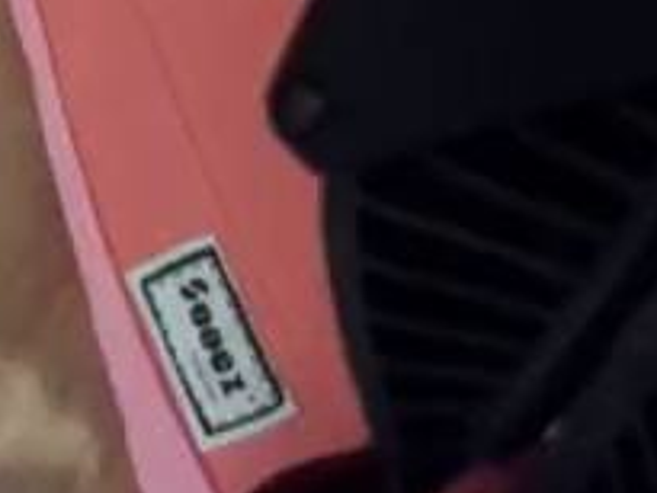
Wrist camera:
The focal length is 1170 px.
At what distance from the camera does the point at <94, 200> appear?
18.4 cm

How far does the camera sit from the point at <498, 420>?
12.7 cm

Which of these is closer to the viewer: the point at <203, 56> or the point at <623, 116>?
The point at <623, 116>

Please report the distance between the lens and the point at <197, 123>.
18.1 cm

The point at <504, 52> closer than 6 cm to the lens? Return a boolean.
False

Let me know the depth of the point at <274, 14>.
17.8 cm

